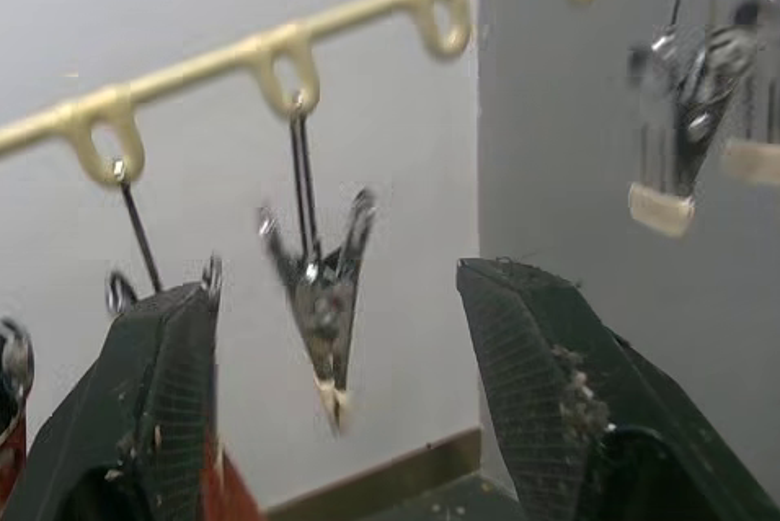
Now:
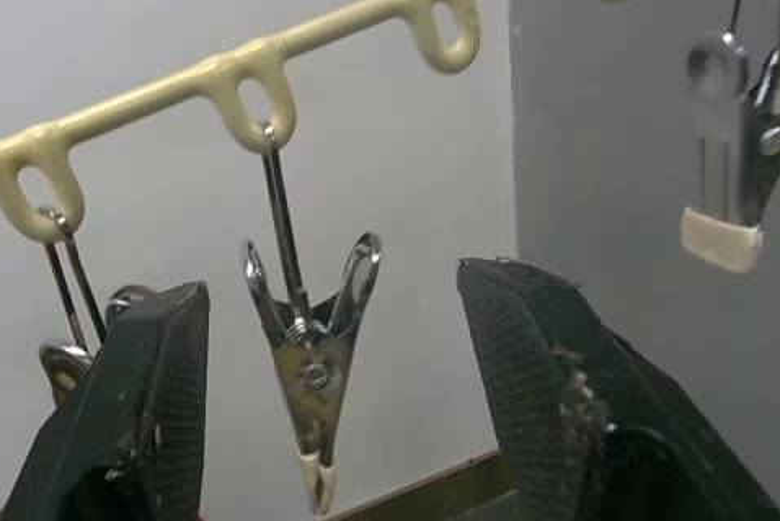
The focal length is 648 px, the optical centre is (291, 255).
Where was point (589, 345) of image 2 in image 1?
on the gripper
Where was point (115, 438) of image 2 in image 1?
on the gripper
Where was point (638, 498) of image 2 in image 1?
on the gripper
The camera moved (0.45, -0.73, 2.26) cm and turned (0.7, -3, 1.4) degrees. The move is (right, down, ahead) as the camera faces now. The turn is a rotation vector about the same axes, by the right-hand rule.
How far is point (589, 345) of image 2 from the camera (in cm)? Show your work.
Match in image 1: it moves with the camera, so can't triangulate
Estimated depth: about 7.2 cm
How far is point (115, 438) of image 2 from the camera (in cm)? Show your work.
Match in image 1: it moves with the camera, so can't triangulate
Estimated depth: about 6.7 cm
